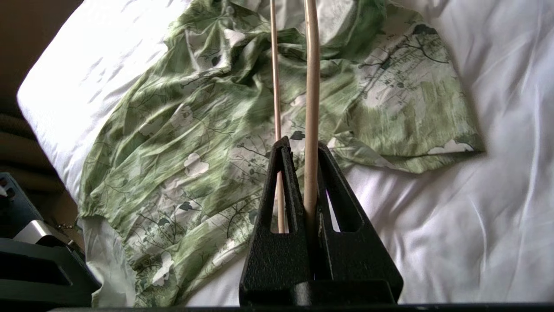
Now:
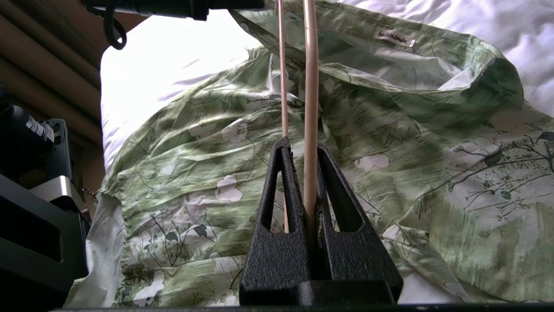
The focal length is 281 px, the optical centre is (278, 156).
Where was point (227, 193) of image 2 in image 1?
[196, 169]
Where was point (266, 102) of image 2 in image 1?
[198, 81]
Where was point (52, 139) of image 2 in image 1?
[4, 194]
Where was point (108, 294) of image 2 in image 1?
[127, 295]
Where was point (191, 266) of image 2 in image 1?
[189, 235]
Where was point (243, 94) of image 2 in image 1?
[176, 81]
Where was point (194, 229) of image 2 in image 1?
[179, 208]
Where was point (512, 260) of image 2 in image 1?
[415, 128]
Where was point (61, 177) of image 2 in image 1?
[33, 222]
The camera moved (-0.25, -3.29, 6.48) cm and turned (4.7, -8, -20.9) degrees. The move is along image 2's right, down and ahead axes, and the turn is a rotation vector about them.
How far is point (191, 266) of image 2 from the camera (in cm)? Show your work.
Match in image 1: (189, 235)
Lens distortion: small
Without the rotation = (189, 235) rotated by (-4.7, 8, 20.9) degrees = (203, 227)
Disparity in y = 227 - 266 = -39 px
Pixels from centre = 227 - 156 = 71 px
Depth = (focal length · move down - pixels from centre · move ahead) / disparity = (281 · (-3.29) - 71 · 6.48) / (-39) = (-924.49 - 460.08) / (-39) = -1384.57 / (-39) = 35.5 cm
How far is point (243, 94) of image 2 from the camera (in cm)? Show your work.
Match in image 1: (176, 81)
Lens distortion: small
Without the rotation = (176, 81) rotated by (-4.7, 8, 20.9) degrees = (247, 84)
Disparity in y = 84 - 94 = -10 px
Pixels from centre = 84 - 156 = -72 px
Depth = (focal length · move down - pixels from centre · move ahead) / disparity = (281 · (-3.29) - (-72) · 6.48) / (-10) = (-924.49 - (-466.56)) / (-10) = -457.93 / (-10) = 45.8 cm
